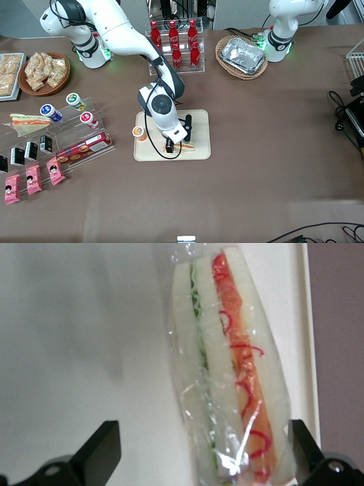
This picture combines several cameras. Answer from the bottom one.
What would it take, sideways and vertically, for the arm to point at the sandwich @ (229, 376)? 0.012m right, then 0.031m up.
What would it take, sideways and vertically, for the arm to point at the tray @ (95, 294)? 0.081m left, then 0.068m up.
How far does the arm still need to advance before the fingertips are even with the tray @ (95, 294)? 0.054m.
